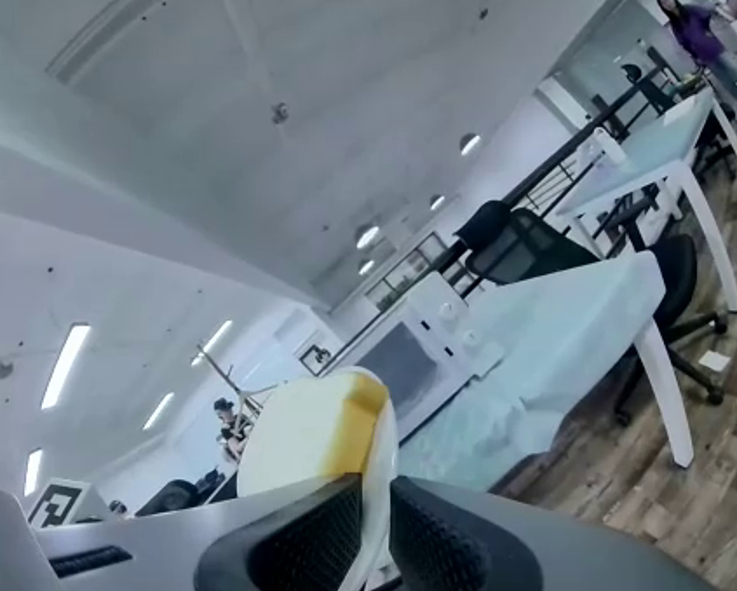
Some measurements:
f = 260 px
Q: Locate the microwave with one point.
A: <429, 353>
